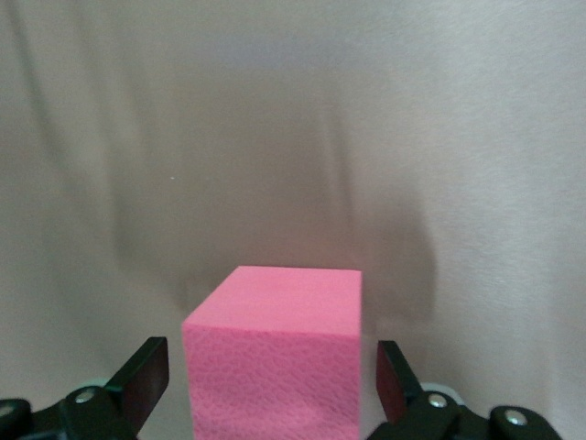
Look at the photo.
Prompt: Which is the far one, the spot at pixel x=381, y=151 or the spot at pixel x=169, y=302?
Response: the spot at pixel x=169, y=302

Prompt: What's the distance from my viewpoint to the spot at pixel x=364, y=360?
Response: 17.3 centimeters

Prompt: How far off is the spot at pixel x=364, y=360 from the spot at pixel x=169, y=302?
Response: 10.9 centimeters

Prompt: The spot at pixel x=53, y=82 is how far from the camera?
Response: 18.6 centimeters

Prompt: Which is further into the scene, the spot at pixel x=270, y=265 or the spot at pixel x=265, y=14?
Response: the spot at pixel x=270, y=265

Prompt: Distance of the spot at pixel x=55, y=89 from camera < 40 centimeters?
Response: yes

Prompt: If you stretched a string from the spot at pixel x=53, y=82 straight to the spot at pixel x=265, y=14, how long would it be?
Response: 12.1 centimeters

